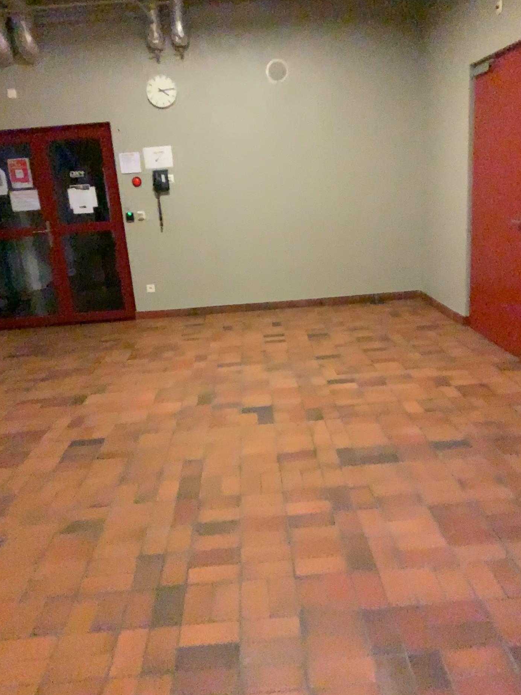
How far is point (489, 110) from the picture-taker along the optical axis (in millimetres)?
4579

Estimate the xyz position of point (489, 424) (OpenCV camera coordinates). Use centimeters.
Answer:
(129, 44, 335)

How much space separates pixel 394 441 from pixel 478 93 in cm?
310

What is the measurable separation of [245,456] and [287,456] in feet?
0.75

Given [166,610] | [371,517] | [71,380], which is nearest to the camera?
[166,610]

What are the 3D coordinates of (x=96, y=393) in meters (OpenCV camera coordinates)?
(-1.19, 0.34, 4.31)

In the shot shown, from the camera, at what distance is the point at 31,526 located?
8.76 feet

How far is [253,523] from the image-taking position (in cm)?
257

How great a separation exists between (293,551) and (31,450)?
183cm

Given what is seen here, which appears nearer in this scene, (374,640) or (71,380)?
(374,640)

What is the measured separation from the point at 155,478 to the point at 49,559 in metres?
0.72

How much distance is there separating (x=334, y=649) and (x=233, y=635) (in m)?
0.33

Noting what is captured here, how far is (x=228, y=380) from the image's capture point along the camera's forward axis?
441 centimetres

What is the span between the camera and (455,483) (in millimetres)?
2759

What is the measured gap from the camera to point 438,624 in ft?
6.30

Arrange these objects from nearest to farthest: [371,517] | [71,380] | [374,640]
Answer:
[374,640] < [371,517] < [71,380]

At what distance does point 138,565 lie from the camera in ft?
7.65

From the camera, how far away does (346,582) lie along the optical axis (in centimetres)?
215

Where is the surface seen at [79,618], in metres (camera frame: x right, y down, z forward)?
(-0.63, 0.94, 2.06)

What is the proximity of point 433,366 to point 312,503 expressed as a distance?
2.06 metres

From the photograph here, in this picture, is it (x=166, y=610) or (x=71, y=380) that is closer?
(x=166, y=610)

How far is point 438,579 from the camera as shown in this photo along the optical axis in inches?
84.0
